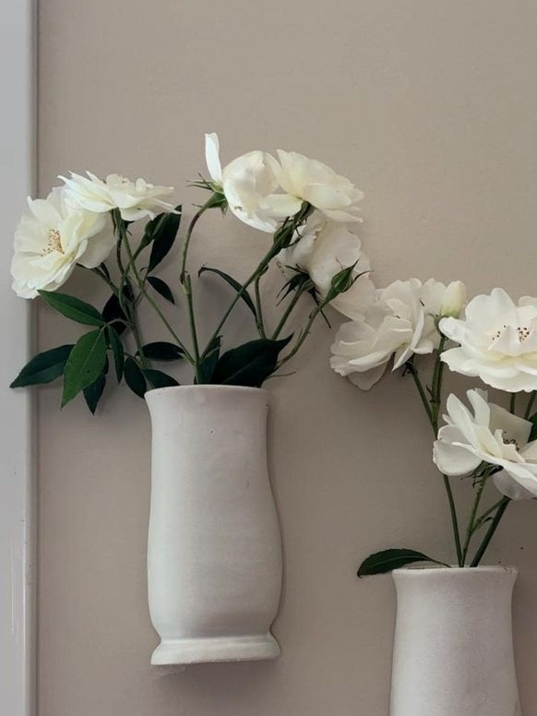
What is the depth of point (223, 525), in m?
0.706
